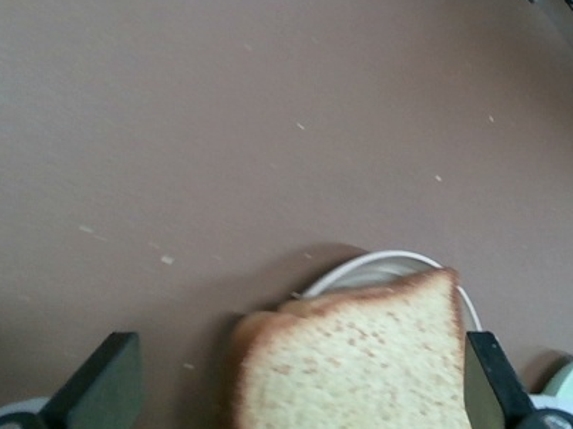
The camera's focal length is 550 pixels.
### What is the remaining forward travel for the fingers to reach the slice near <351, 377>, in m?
Around 0.096 m

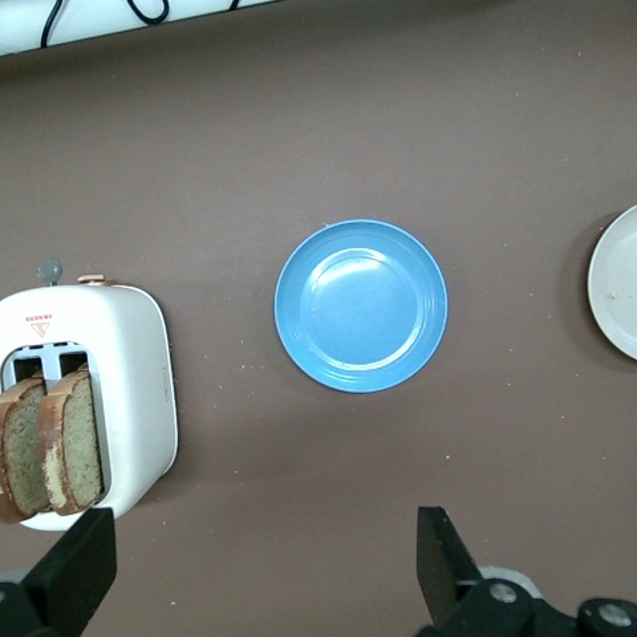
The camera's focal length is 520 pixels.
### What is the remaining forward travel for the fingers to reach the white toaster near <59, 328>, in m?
Around 0.291 m

